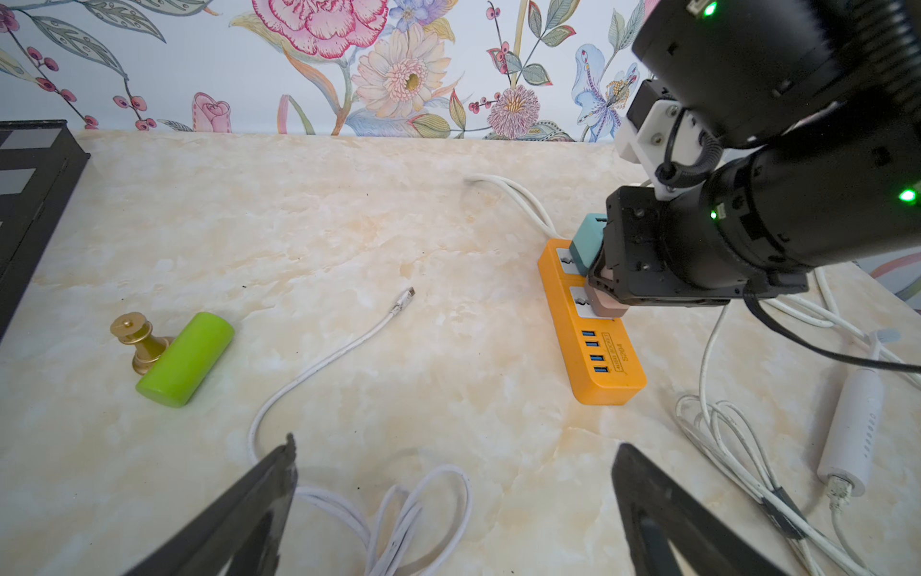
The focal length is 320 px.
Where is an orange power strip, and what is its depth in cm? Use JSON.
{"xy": [602, 363], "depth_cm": 25.3}
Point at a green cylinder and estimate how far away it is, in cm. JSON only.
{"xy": [168, 385], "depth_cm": 20.6}
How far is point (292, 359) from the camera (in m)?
0.255
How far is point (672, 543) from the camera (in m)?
0.072
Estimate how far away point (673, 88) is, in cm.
12.6
